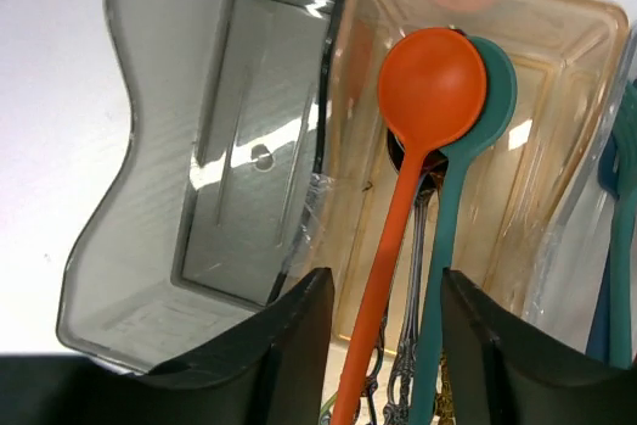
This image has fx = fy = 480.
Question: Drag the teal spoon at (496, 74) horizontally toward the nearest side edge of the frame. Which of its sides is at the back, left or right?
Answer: left

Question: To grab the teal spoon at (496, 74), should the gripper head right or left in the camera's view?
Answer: right

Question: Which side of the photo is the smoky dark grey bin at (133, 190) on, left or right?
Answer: left

